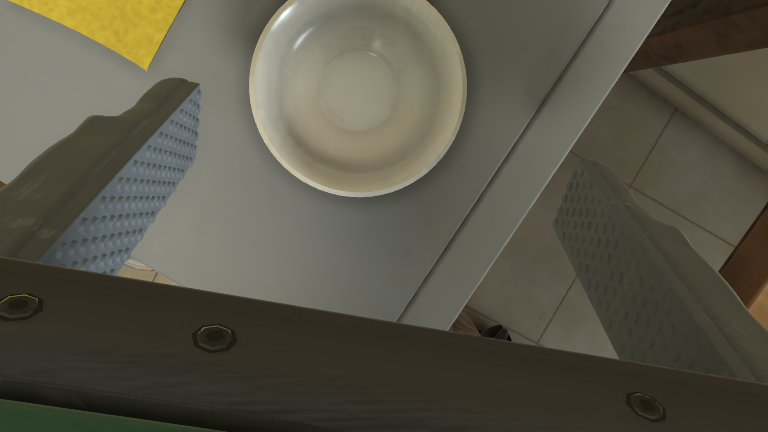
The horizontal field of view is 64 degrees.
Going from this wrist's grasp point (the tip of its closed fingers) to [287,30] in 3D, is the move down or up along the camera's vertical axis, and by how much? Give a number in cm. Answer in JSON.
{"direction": "up", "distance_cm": 5.2}

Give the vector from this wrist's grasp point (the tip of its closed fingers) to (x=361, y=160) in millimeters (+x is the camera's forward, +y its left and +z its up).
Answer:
(64, 10, 5)

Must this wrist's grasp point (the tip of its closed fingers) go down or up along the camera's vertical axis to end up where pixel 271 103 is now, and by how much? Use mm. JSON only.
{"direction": "up", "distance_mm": 25}

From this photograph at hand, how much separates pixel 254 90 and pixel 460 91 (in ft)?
0.25

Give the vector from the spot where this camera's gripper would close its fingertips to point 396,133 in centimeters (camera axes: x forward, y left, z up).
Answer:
(6.5, -0.4, 1.6)

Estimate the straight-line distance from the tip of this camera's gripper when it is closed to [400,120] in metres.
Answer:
0.07

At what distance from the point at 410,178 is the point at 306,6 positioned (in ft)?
0.24

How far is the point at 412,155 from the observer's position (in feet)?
0.80

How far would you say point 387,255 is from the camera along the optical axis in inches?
10.50

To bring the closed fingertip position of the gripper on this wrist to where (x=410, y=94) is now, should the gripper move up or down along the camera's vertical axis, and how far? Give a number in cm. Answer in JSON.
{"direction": "up", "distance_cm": 3.2}

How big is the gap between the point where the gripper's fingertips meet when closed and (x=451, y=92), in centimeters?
6.3

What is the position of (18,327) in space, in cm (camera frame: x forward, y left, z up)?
(6.3, 3.7, -1.1)

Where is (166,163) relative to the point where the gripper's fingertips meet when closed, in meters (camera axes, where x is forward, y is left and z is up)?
(-0.032, 0.054, -0.004)

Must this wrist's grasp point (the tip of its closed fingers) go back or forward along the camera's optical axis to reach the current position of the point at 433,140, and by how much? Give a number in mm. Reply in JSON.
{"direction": "forward", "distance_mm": 53}

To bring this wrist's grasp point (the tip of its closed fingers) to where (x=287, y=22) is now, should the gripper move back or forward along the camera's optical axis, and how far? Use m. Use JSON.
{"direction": "forward", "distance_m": 0.041}

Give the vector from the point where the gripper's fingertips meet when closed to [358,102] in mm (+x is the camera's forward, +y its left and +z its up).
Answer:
(65, 11, 29)

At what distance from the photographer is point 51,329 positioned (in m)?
0.06

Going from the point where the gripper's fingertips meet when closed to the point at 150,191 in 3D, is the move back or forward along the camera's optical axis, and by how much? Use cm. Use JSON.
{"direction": "back", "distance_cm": 4.2}

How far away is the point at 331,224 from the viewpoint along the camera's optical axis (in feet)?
0.86

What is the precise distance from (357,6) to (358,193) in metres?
0.07
